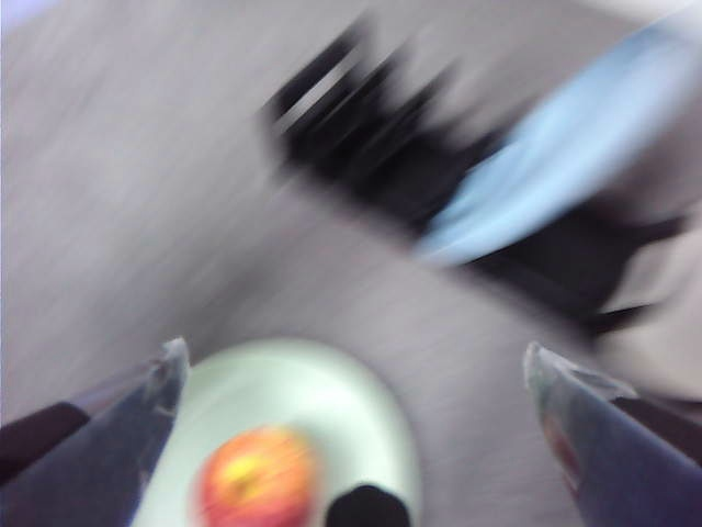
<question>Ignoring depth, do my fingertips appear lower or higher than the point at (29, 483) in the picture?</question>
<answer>higher</answer>
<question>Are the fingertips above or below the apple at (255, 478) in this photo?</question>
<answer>above</answer>
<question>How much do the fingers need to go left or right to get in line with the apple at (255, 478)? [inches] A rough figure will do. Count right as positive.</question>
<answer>-2</answer>
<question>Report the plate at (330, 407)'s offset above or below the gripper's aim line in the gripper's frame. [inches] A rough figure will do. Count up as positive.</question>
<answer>-6</answer>
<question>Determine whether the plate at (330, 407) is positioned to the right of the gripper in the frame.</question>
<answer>no</answer>
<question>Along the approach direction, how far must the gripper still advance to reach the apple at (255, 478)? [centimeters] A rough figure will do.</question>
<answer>9</answer>
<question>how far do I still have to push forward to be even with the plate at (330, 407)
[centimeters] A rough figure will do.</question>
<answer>18</answer>
